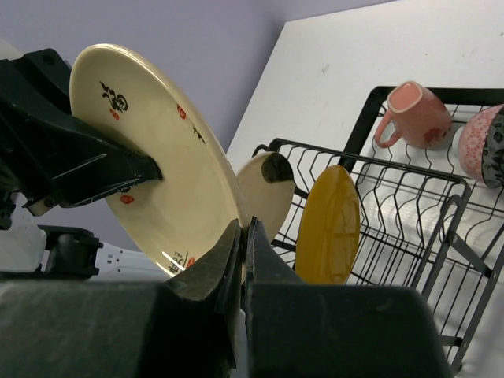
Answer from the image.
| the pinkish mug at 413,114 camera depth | 46.3 cm |
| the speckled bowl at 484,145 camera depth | 38.4 cm |
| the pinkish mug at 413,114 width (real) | 11.1 cm |
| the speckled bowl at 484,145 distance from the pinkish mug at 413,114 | 10.9 cm |
